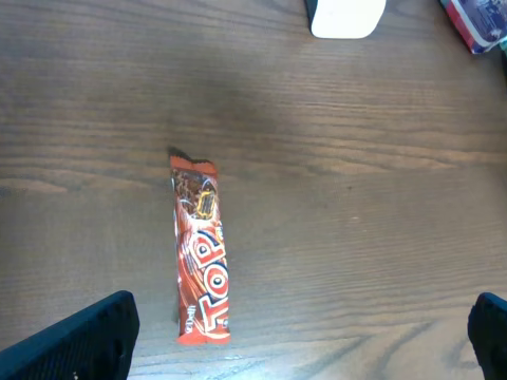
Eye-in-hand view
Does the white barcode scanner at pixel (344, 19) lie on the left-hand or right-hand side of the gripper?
Right for the white barcode scanner at pixel (344, 19).
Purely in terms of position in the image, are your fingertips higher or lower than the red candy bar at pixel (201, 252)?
In the image, the fingertips appear lower than the red candy bar at pixel (201, 252).
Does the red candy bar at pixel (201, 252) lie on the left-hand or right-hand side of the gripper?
Left for the red candy bar at pixel (201, 252).
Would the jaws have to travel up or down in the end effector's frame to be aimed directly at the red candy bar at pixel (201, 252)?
Shift down.
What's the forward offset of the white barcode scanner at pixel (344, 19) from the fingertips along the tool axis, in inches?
15.8 in along the approach axis.
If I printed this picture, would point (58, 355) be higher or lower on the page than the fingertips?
Point (58, 355) is lower in the picture.
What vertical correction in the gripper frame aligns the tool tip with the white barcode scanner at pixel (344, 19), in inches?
Move 3.0 in up.
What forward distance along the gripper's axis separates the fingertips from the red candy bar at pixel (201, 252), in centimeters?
Estimated 19.2 cm.
